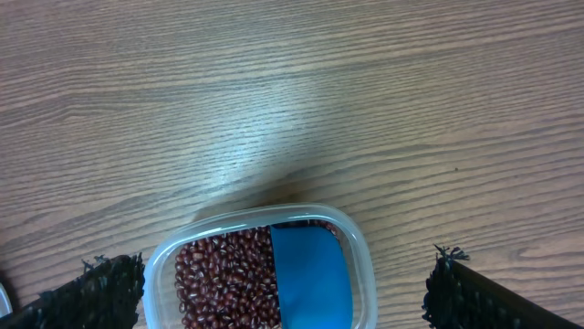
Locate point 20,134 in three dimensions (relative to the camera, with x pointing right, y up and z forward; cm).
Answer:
(-24.1, 2.5, 26.2)

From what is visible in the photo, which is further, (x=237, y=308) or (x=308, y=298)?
(x=237, y=308)

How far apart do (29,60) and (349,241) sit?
1.033ft

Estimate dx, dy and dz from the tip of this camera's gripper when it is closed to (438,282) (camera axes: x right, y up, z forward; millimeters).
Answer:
(47, -3, -3)

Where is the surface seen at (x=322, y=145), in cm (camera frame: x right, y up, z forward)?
(3.1, 1.6, 27.5)

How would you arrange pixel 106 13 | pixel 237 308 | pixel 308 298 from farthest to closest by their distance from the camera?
1. pixel 106 13
2. pixel 237 308
3. pixel 308 298

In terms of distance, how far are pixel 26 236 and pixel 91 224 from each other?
0.058 meters

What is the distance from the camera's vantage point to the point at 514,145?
283 mm

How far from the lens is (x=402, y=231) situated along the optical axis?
0.919ft

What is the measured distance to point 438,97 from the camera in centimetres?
27.9

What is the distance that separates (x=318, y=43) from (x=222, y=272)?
218mm

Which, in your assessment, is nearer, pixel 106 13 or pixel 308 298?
pixel 308 298

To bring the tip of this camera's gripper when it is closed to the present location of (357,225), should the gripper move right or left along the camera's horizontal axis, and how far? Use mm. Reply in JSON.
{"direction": "right", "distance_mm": 64}

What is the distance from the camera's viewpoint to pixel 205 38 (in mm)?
268

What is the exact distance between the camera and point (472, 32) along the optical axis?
279mm

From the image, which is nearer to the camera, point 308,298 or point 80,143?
point 308,298

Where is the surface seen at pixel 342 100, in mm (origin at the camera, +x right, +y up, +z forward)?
(49, 58, 275)

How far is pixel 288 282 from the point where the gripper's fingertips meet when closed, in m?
0.104

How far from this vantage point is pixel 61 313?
0.201ft

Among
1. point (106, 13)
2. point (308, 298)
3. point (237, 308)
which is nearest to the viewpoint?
point (308, 298)

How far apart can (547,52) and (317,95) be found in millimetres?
228

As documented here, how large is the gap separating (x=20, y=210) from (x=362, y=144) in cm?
31.7

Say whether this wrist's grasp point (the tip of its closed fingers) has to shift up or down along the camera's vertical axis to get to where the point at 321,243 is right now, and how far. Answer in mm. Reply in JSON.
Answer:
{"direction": "down", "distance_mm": 22}

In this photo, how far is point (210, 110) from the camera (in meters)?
0.270

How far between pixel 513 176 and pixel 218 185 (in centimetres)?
28.2

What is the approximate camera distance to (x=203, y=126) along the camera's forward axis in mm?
270

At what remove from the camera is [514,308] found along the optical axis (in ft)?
0.207
